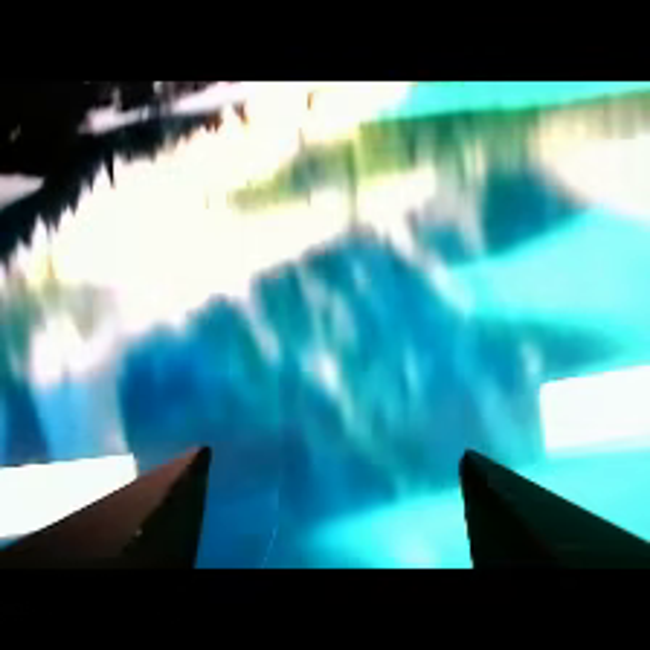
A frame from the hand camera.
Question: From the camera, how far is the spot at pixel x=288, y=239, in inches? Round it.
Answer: 15 in

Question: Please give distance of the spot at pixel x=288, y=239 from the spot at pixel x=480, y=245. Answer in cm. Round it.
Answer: 10 cm

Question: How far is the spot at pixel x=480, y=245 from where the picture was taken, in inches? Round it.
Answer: 15 in

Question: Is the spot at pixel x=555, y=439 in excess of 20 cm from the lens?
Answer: yes

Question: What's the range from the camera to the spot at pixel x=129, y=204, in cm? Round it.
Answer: 37 cm

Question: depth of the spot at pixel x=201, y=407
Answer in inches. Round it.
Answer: 15 in

